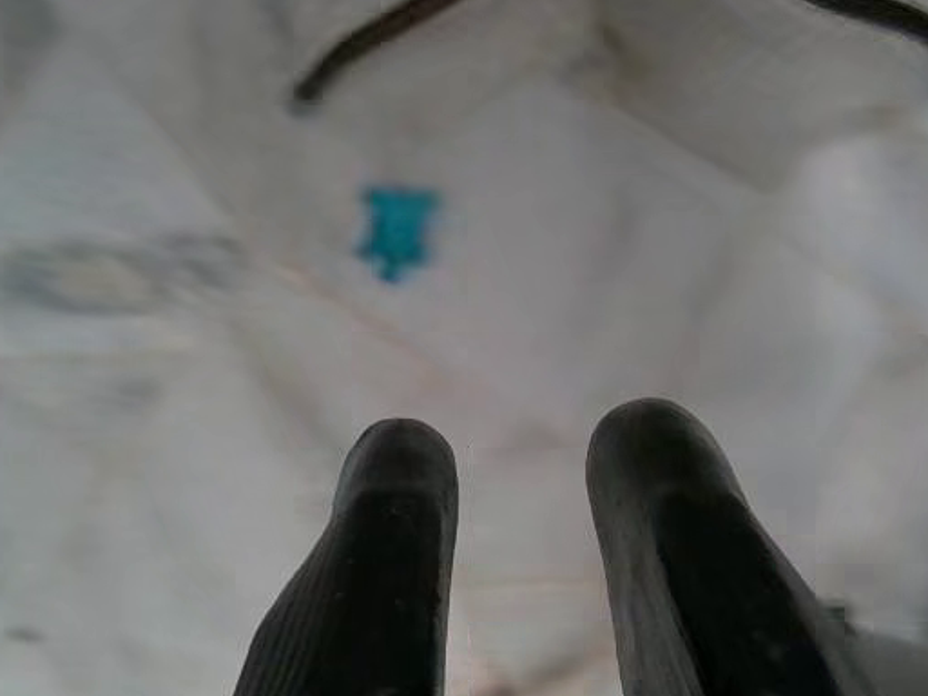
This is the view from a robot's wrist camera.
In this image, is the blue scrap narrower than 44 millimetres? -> no
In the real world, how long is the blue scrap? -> Estimated 94 millimetres.
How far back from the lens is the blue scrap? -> Close to 674 millimetres.
